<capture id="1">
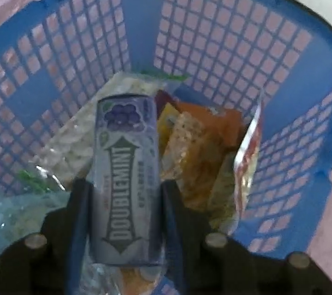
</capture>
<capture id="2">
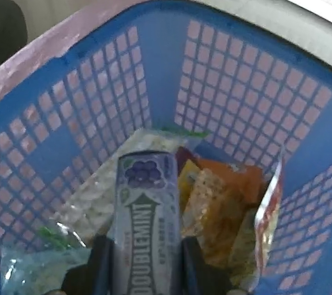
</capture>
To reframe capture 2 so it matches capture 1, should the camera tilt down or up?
down
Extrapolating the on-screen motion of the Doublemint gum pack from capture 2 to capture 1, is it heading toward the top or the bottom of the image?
the top
